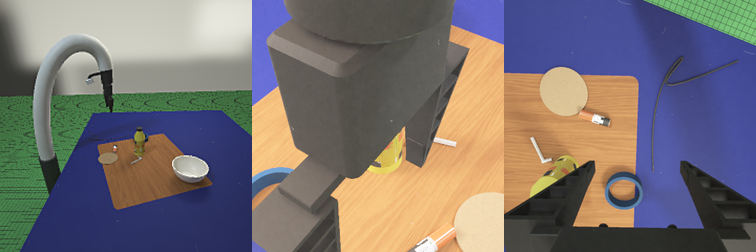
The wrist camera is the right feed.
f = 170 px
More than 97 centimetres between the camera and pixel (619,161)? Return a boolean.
False
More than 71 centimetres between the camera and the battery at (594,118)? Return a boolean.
False
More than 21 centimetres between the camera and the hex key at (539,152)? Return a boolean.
True
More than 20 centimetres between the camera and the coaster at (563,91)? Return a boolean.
True
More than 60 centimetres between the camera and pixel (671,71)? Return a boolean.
False
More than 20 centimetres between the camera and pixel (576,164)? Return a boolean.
True
